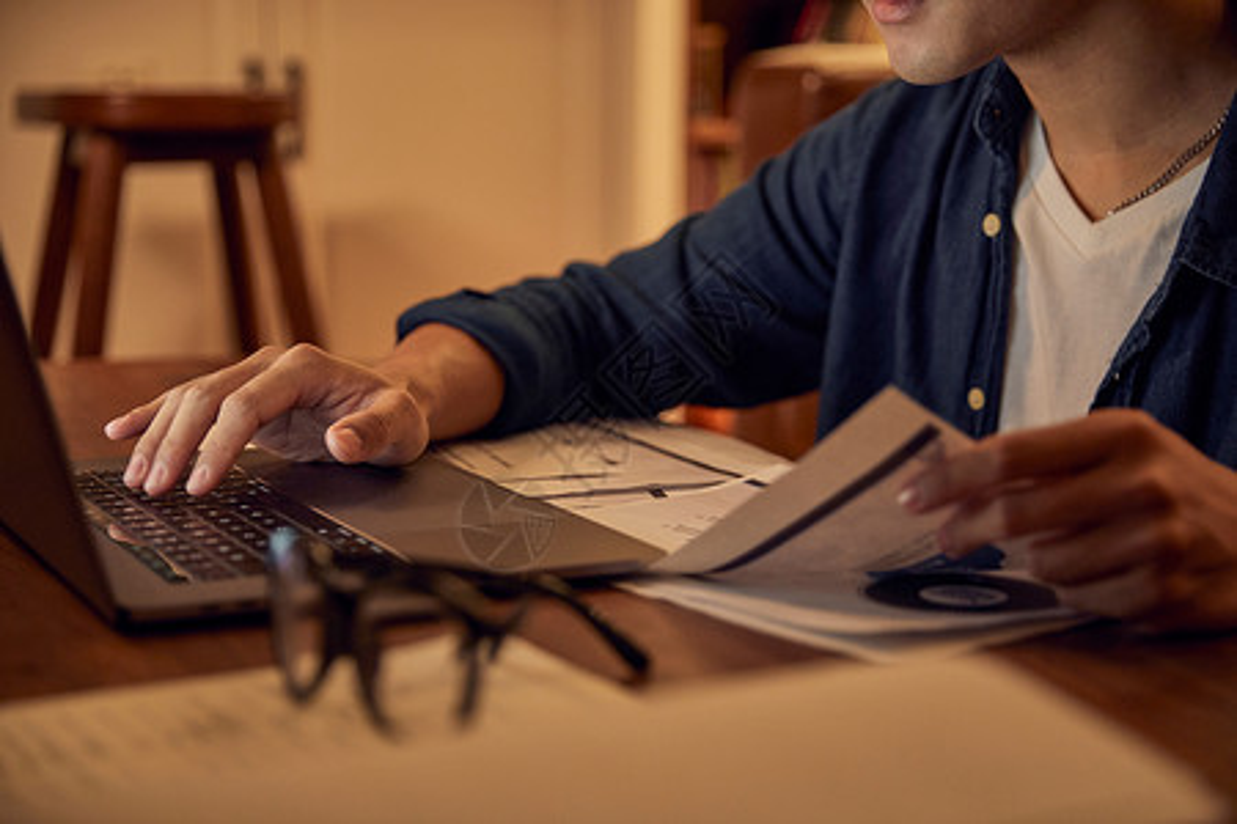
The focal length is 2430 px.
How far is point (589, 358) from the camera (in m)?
1.597
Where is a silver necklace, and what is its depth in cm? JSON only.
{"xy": [1175, 166], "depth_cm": 144.4}
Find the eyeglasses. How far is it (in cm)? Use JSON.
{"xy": [391, 600], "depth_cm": 83.8}
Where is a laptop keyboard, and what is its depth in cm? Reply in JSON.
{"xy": [210, 525], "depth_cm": 113.3}
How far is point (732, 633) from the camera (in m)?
1.010
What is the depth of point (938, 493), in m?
0.971
